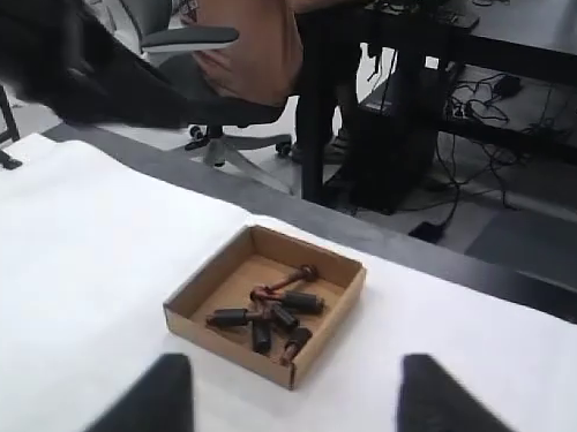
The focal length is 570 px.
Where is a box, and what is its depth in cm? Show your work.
Pixel: (207, 287)
Edges: (203, 266), (335, 332)
Size in pixels = √((335 − 203)² + (332 − 266)²) = 148 px
Real size ≈ 15.7 cm
Depth = focal length × real size ÷ size in pixels = 570 × 15.7 ÷ 148 = 60.5 cm
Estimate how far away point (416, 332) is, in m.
0.58
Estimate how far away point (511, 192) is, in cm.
200.0
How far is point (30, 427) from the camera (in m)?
0.49
